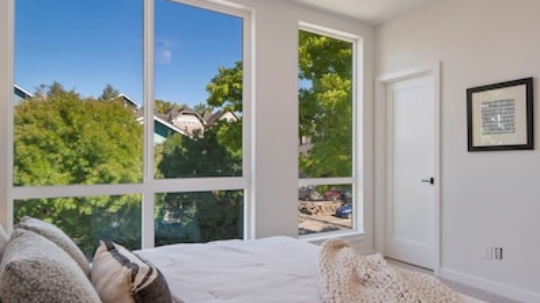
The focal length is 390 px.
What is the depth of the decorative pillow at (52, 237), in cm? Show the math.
Endpoints: (20, 218), (90, 263)
Real size ≈ 28.6 cm
Size in the image = sqrt((90 - 20)^2 + (263 - 218)^2) = 83 px
Depth = focal length * real size / size in the image = 390 * 28.6 / 83 = 134.4 cm
